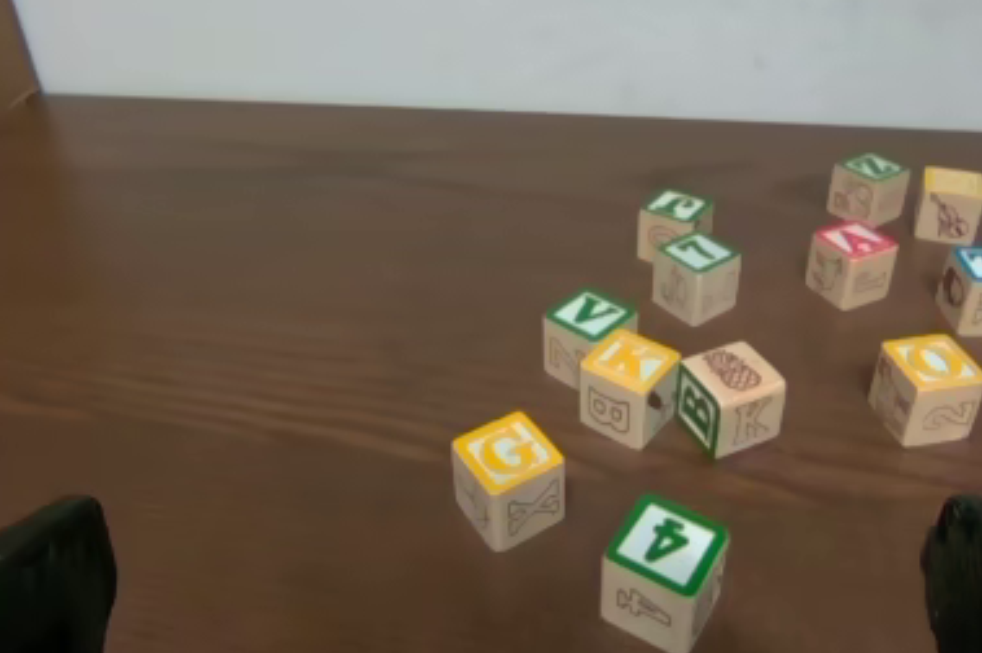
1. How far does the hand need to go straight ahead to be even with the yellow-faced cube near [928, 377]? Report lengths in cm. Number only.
19.4
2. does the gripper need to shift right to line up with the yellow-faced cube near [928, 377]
Yes
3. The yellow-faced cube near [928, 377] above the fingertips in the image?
Yes
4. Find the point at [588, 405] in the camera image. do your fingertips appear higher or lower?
Lower
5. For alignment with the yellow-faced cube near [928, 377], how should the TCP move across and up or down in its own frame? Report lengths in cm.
15.9 right, 11.2 down
